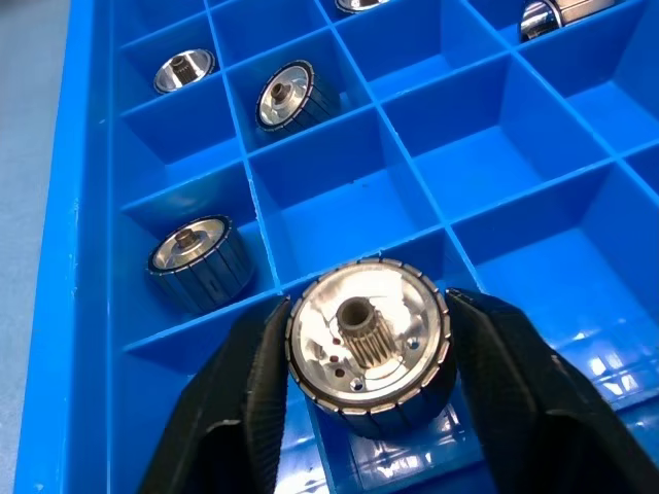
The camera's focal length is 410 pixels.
Measured across, the metal roller seen at (369,345) comes to 3.8 centimeters.
The image puts the metal roller seen at (369,345) at a depth of 9.0 centimeters.
